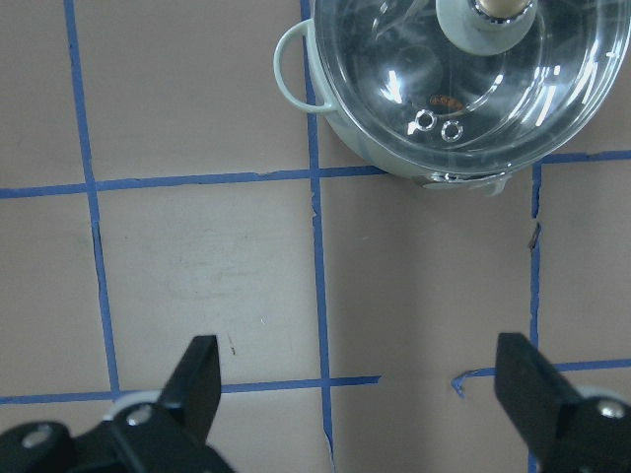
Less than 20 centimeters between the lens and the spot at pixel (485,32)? No.
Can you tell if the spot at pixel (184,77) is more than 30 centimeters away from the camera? Yes.
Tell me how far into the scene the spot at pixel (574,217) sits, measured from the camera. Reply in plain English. The distance between the lens and the spot at pixel (574,217) is 50.1 centimeters.
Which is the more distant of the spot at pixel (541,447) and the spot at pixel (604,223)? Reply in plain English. Of the spot at pixel (541,447) and the spot at pixel (604,223), the one with the larger depth is the spot at pixel (604,223).
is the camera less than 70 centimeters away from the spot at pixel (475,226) Yes.
